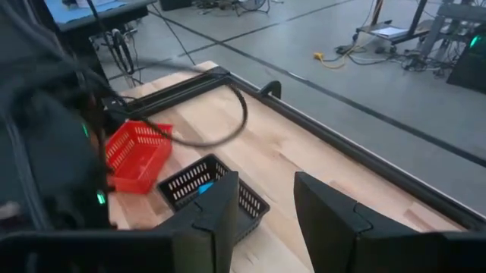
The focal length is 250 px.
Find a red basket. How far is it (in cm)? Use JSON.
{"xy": [139, 149], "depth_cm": 54.1}
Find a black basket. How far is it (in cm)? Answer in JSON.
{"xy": [178, 188], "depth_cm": 42.5}
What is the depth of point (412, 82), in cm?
227.5
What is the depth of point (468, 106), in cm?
196.4
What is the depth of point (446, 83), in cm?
222.8
